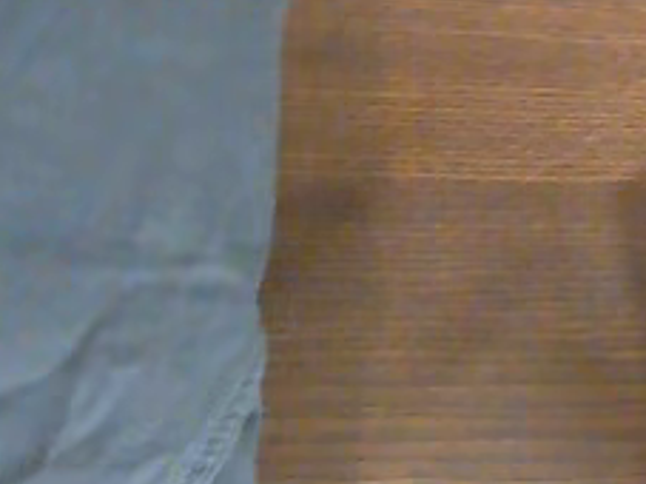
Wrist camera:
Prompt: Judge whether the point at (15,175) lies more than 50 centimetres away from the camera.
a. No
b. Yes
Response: a

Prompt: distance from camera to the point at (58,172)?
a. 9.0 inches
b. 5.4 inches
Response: a

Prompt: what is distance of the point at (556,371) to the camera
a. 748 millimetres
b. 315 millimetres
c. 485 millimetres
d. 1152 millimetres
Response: b

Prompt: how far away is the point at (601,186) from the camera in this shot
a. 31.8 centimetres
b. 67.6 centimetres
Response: a

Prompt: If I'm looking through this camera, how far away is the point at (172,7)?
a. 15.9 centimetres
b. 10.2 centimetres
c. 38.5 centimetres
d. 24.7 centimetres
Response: d

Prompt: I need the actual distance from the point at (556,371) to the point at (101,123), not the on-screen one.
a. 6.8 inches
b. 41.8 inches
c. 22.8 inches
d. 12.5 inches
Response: a

